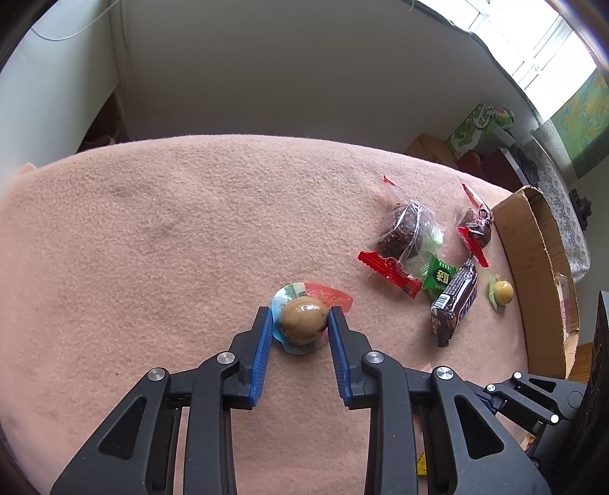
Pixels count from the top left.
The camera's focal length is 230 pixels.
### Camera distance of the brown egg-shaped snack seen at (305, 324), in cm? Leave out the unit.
11.5

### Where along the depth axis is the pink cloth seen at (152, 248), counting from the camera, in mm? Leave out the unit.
124

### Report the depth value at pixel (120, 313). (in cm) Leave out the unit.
10.6

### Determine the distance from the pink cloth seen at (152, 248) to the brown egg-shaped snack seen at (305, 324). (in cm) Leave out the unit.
10.1

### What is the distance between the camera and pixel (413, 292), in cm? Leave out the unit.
15.3

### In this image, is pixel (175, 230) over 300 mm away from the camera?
no

